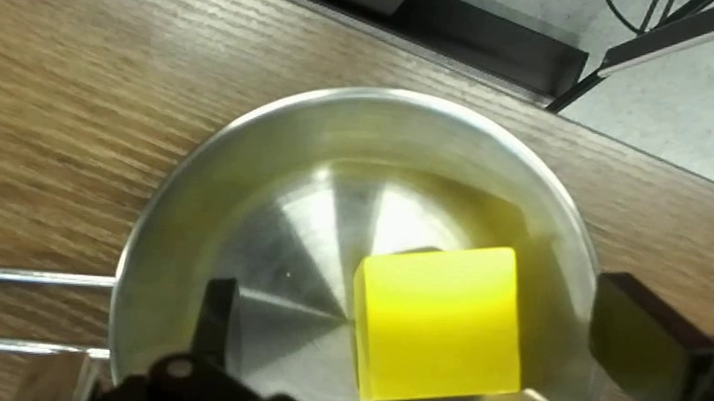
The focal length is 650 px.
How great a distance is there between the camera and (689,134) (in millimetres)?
987

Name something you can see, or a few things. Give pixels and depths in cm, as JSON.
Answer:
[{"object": "yellow block", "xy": [440, 325], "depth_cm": 17.2}]

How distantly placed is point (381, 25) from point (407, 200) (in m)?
0.715

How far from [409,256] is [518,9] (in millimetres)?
836

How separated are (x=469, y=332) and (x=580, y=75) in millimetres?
844

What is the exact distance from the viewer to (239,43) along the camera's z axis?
193 millimetres

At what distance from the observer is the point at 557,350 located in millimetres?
197

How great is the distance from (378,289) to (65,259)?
0.095 m

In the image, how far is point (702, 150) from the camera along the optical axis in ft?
3.251

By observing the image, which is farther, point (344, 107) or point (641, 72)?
point (641, 72)

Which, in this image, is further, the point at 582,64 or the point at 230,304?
the point at 582,64

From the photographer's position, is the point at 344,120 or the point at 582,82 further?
the point at 582,82

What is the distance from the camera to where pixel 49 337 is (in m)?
0.188

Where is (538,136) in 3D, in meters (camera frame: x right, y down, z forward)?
(0.055, -0.019, 0.205)

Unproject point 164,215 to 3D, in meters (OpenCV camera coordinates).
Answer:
(-0.053, 0.004, 0.175)

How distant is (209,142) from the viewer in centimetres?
17.2

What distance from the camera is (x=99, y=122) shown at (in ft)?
0.618

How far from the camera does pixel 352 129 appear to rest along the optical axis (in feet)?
0.604
